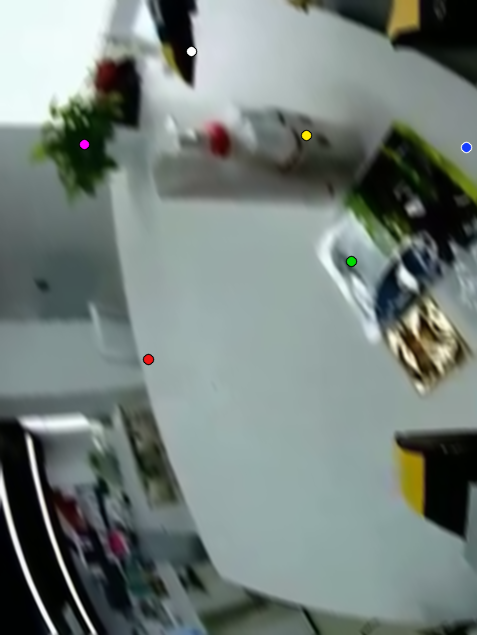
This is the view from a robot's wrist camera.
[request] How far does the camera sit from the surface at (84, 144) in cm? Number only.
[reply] 87.0
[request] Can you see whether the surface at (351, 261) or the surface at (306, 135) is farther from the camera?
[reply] surface at (351, 261)
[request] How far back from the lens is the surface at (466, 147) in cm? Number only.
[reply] 18.2
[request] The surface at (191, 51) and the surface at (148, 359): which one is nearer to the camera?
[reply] surface at (191, 51)
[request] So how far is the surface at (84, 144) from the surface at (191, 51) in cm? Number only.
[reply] 82.9
